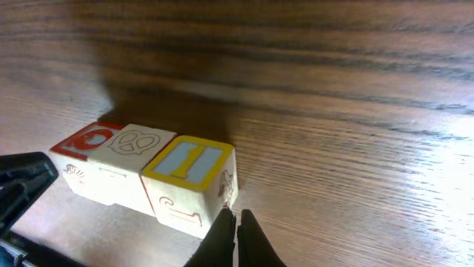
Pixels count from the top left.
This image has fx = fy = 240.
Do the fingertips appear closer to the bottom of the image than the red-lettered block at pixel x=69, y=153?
yes

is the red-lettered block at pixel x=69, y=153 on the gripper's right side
no

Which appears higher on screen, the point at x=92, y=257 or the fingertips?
the fingertips

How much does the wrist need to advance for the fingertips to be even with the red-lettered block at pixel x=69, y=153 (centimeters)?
2.9 centimeters

